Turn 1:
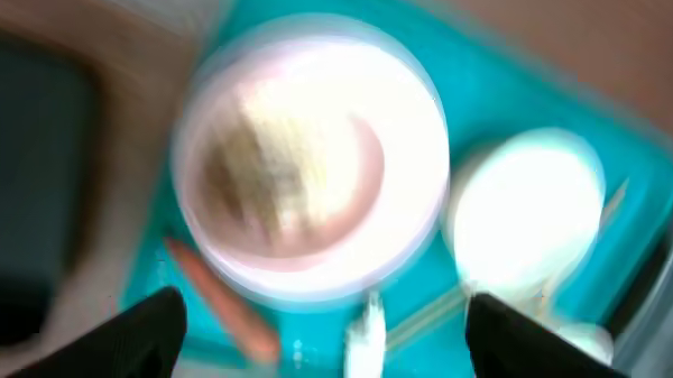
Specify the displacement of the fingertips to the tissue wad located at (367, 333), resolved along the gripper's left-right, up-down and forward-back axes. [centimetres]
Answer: Travel 3.2 cm to the right, 16.5 cm down and 13.3 cm forward.
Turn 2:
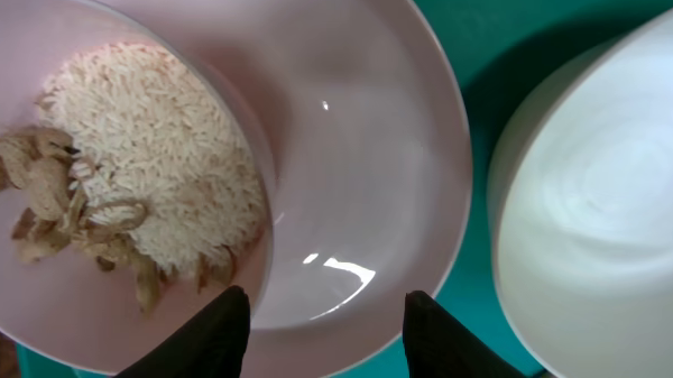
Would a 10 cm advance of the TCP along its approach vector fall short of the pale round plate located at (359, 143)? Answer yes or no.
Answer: no
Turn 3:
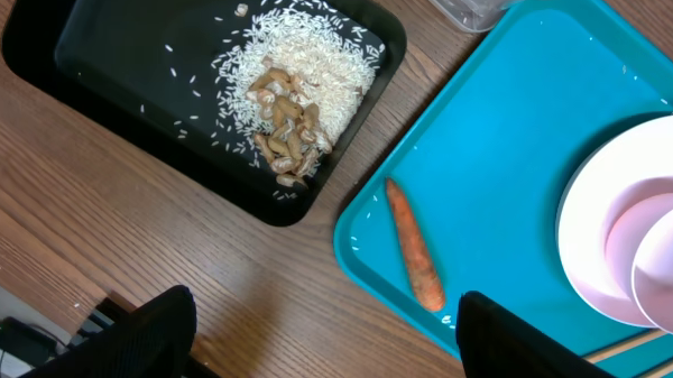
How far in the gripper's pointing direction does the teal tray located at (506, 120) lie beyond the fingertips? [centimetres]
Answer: 23.2 cm from the fingertips.
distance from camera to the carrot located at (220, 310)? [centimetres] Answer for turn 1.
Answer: It's 25.8 cm away.
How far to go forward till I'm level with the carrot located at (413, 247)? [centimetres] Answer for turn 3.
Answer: I'd say 18.4 cm.
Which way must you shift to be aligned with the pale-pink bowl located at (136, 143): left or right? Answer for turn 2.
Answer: I'd say left.
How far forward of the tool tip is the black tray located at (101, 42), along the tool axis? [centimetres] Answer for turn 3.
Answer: The black tray located at (101, 42) is 25.8 cm ahead.
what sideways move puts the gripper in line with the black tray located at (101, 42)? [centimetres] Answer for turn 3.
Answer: 19.4 cm to the left, approximately.
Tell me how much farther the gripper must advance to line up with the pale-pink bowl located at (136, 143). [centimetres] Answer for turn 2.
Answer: 5.4 cm from the fingertips.
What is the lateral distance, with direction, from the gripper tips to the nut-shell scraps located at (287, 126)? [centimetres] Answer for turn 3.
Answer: 3.3 cm to the left, roughly.
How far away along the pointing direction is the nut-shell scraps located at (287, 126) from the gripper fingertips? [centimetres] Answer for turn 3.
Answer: About 22.2 cm.
